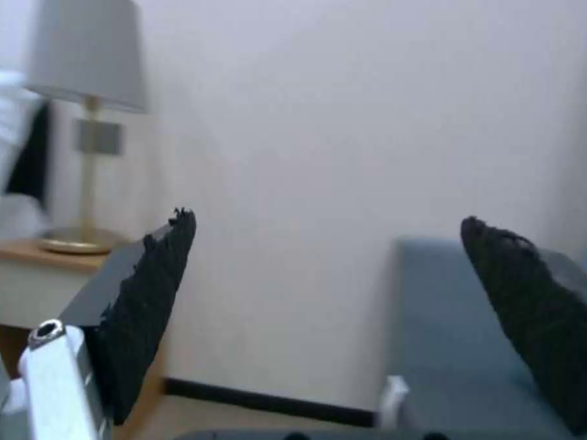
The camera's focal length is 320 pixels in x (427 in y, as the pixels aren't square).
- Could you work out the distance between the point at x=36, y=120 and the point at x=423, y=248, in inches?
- 55.9 in.
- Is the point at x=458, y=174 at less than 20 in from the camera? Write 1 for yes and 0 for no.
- 0
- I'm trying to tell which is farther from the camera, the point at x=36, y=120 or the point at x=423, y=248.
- The point at x=36, y=120.
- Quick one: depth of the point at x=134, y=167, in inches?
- 48.3 in.
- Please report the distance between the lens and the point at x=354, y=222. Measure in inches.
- 46.1 in.
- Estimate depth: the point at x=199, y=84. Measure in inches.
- 47.0 in.
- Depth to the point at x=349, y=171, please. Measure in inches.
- 45.9 in.
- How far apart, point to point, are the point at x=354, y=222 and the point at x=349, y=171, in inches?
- 5.7 in.
